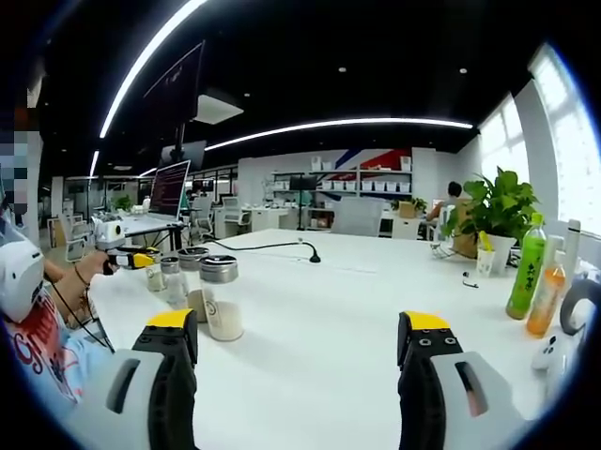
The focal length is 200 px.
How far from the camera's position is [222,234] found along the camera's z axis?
400.6 centimetres

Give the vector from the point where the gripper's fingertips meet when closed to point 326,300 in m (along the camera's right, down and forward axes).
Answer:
(0.045, 0.102, 0.258)

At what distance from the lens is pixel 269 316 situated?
0.322 meters

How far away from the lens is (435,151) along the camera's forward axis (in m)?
3.995

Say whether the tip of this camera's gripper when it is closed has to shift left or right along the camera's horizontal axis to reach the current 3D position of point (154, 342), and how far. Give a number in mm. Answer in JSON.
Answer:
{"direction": "left", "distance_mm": 77}

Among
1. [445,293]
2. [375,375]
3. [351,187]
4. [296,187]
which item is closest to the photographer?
[375,375]

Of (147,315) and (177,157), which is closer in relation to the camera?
(147,315)

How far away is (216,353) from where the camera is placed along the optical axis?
0.687 feet

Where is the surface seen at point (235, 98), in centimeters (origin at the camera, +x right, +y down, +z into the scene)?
(-100.7, -199.6, 257.0)

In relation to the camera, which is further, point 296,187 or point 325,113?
point 296,187

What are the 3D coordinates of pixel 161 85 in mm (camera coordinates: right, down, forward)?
(-635, -646, 580)

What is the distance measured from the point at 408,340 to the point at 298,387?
6.44 inches

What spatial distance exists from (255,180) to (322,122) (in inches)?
115.34

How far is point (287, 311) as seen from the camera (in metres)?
0.342

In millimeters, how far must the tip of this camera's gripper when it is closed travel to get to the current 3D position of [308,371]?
140

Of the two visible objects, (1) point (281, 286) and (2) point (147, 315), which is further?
(1) point (281, 286)

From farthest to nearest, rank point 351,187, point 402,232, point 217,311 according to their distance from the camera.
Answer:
1. point 351,187
2. point 402,232
3. point 217,311

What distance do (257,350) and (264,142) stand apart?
5509mm

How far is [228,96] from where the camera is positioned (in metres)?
2.445

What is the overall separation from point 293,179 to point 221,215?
1.719 metres

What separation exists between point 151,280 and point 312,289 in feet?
1.249

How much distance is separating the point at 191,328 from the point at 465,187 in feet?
2.794

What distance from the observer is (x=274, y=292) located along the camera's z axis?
41.6 cm

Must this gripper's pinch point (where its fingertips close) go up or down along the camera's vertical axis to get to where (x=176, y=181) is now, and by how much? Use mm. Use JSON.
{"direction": "up", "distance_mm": 232}

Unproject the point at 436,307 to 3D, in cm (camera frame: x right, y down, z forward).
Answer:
(28.3, 17.1, 31.1)

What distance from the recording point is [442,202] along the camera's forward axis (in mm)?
2091

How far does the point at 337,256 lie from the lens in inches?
28.50
